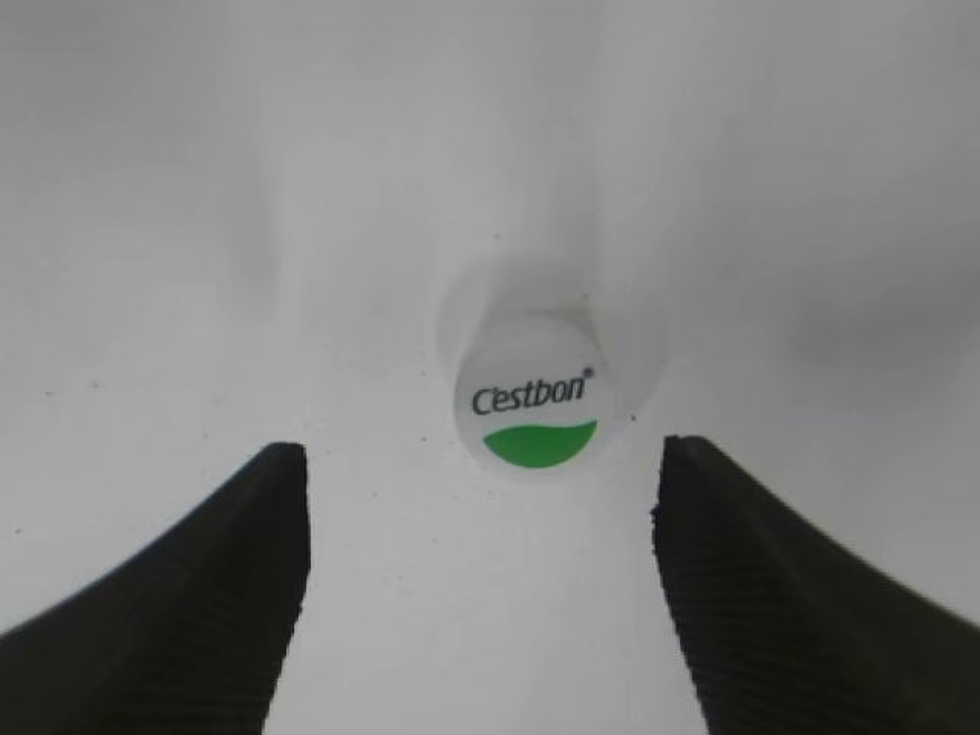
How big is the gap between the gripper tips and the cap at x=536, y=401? 0.018 m
